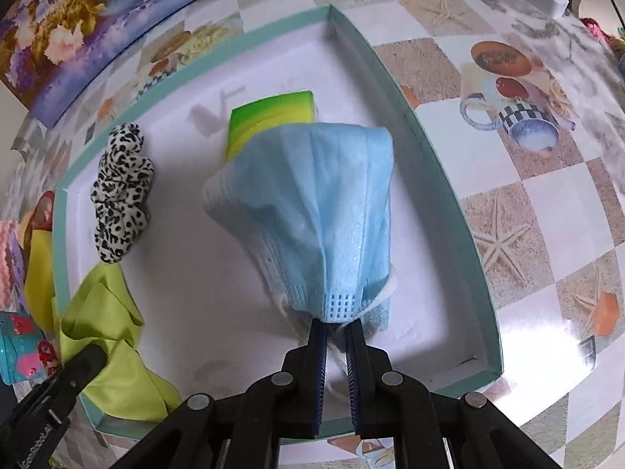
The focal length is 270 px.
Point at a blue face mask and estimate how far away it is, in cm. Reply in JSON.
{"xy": [319, 209], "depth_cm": 9.7}
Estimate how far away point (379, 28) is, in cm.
15.0
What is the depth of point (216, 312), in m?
0.14
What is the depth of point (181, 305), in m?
0.15
